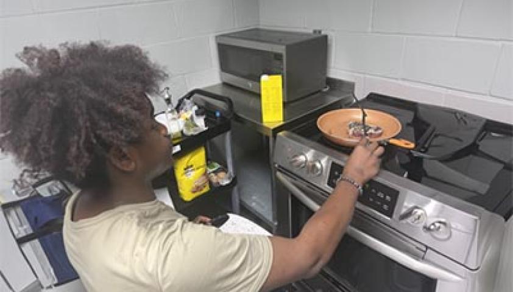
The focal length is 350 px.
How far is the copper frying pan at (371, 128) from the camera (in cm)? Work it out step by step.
Edge pixels: (316, 125), (401, 129)
Real size: about 26.4 cm
Size in pixels = sqrt((401 - 316)^2 + (129 - 125)^2) = 85 px
Distance = focal length * real size / size in pixels = 350 * 26.4 / 85 = 108.7 cm
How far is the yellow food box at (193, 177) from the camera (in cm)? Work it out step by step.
Edge pixels: (189, 152), (194, 198)
Real size: about 16.7 cm
Size in pixels = sqrt((194 - 189)^2 + (198 - 152)^2) = 46 px
Distance = focal length * real size / size in pixels = 350 * 16.7 / 46 = 127.1 cm
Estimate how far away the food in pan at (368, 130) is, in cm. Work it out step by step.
Edge pixels: (347, 129), (382, 130)
Real size: about 10.1 cm
Size in pixels = sqrt((382 - 347)^2 + (130 - 129)^2) = 35 px
Distance = focal length * real size / size in pixels = 350 * 10.1 / 35 = 101.0 cm
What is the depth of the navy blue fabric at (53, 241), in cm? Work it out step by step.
Edge pixels: (37, 195), (74, 280)
Real size: about 27.1 cm
Size in pixels = sqrt((74 - 37)^2 + (280 - 195)^2) = 93 px
Distance = focal length * real size / size in pixels = 350 * 27.1 / 93 = 102.0 cm
